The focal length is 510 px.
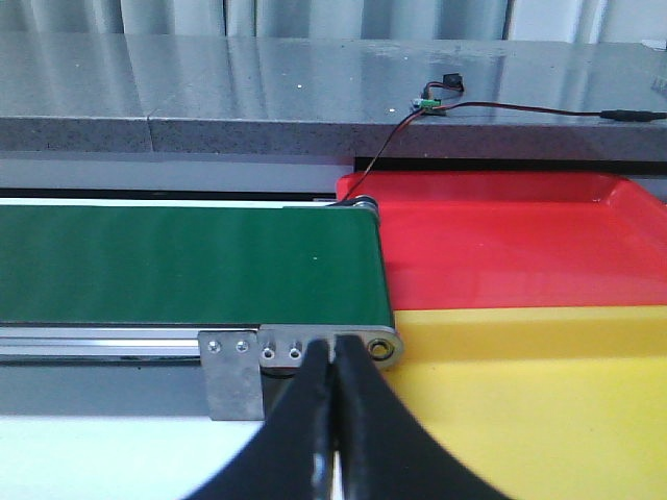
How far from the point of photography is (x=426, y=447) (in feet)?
0.23

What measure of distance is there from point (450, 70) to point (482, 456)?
0.65 meters

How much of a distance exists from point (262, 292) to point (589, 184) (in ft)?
1.44

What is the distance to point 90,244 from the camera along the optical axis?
365mm

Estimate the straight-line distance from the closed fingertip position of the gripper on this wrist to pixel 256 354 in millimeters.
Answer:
184

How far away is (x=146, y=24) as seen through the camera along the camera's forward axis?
3.643ft

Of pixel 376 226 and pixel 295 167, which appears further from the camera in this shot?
pixel 295 167

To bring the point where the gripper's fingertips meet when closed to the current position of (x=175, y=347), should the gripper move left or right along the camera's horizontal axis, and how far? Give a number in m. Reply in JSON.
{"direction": "left", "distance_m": 0.091}

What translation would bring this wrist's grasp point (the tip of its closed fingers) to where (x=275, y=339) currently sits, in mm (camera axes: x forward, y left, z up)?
(170, 34, -25)

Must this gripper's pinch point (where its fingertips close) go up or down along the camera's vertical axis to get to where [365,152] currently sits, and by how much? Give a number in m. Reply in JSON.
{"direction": "up", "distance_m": 0.125}

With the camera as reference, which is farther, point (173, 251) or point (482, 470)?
point (173, 251)

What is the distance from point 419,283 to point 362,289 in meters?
0.14

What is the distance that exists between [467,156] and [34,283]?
1.392ft

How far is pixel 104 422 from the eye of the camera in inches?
12.47

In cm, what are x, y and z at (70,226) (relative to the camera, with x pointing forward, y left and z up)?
(38.8, 19.5, 0.9)

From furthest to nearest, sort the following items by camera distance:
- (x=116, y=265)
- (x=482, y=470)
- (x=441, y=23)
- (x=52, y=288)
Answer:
(x=441, y=23) → (x=116, y=265) → (x=52, y=288) → (x=482, y=470)

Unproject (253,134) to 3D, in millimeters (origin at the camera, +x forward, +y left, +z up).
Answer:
(549, 82, 110)

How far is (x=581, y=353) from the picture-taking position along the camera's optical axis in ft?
1.19

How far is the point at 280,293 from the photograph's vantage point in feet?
1.04

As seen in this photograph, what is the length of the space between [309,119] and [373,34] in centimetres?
67.0

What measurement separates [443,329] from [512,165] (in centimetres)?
30.3

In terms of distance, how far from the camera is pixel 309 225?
1.293ft

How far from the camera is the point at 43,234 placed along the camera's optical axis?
0.38 meters

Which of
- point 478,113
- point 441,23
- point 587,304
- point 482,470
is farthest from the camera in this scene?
point 441,23

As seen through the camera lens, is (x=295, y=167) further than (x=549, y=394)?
Yes

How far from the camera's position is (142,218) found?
400 mm

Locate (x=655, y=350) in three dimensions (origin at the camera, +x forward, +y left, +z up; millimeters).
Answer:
(364, -228, -79)
